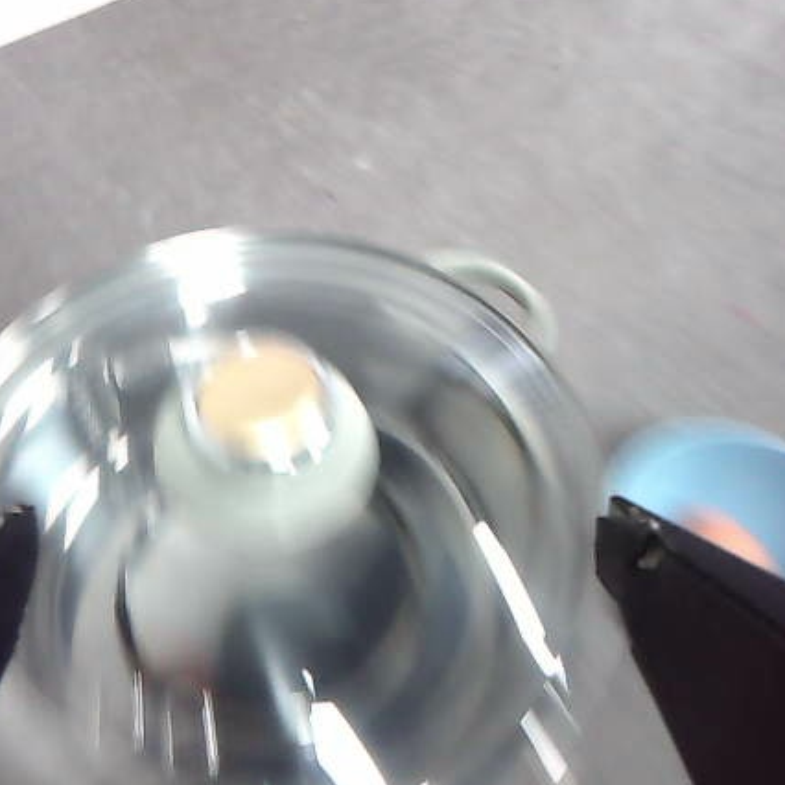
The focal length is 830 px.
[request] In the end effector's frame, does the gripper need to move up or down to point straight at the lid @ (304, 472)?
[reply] down
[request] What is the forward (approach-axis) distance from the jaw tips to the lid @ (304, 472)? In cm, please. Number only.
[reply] 11.7
